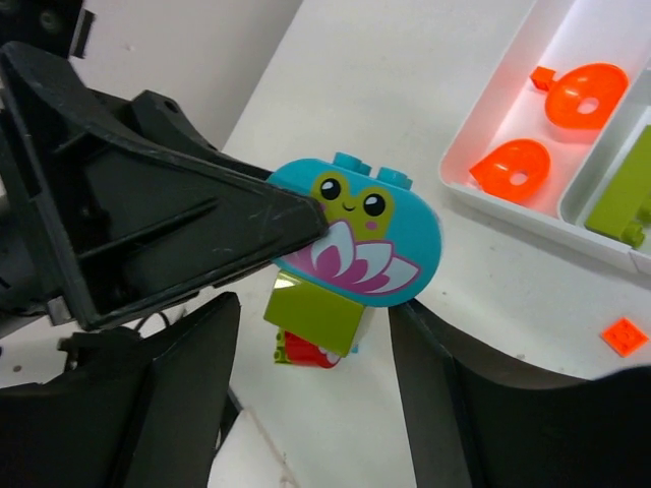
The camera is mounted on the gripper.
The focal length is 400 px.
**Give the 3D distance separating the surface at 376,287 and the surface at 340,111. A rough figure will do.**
The straight-line distance between the surface at 376,287 and the surface at 340,111 is 38cm.

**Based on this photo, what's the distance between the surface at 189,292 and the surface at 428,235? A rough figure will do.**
The distance separating the surface at 189,292 and the surface at 428,235 is roughly 8cm.

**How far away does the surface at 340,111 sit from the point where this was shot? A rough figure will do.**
The camera sees the surface at 340,111 at a depth of 46cm.

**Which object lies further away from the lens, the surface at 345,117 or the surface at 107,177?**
Ranking the surface at 345,117 and the surface at 107,177 by depth, the farther comes out as the surface at 345,117.

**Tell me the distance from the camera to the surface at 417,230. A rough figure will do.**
The surface at 417,230 is at a depth of 12cm.

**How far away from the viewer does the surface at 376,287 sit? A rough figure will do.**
From the viewpoint of this photo, the surface at 376,287 is 12cm away.

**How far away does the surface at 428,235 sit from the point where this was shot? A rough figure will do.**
From the viewpoint of this photo, the surface at 428,235 is 12cm away.

